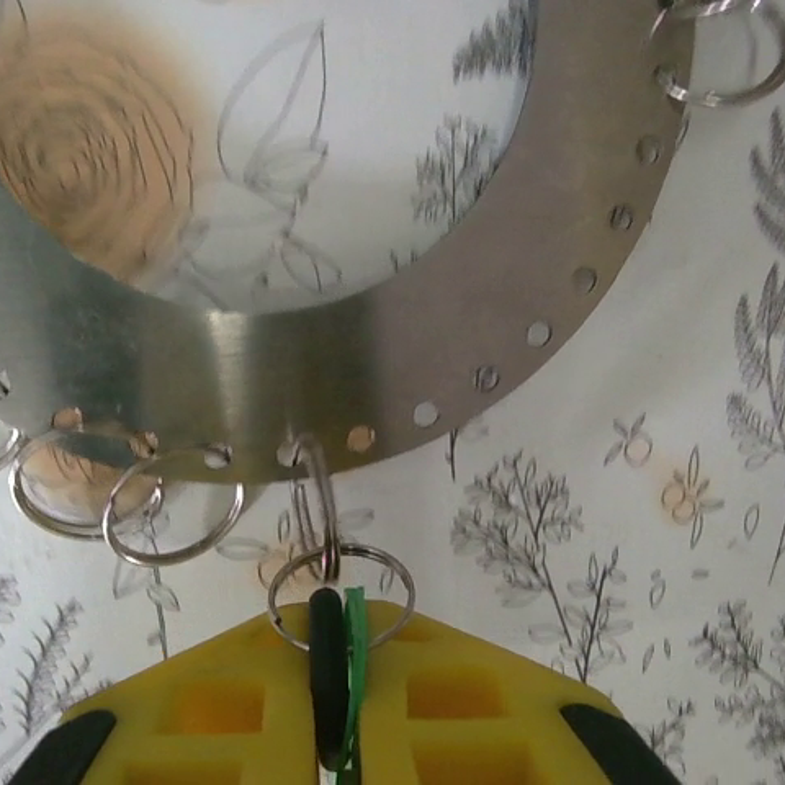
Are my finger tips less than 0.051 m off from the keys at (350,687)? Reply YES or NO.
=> YES
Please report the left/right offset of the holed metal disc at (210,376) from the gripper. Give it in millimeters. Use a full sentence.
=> The sideways correction needed to align the end effector with the holed metal disc at (210,376) is 20 mm to the left.
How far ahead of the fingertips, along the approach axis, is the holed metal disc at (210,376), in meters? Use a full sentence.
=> Counting only the direction the gripper points, the holed metal disc at (210,376) is ahead of the jaw tips by 0.024 m.
